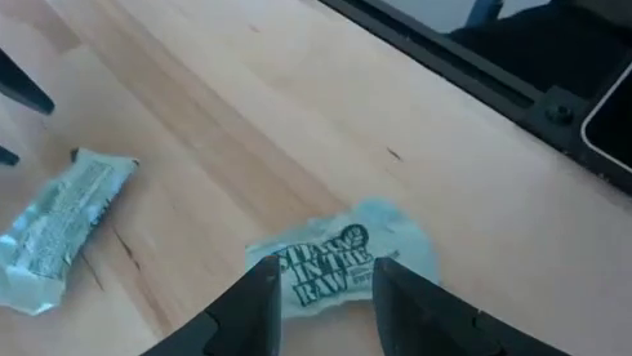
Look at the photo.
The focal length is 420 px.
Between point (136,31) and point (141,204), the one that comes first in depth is point (141,204).
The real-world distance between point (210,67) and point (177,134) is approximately 3.8 cm.
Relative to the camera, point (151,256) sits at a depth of 12.8 cm.
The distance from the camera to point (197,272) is 12.5 cm.
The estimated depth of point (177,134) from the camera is 15.7 cm.
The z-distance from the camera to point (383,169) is 14.6 cm.
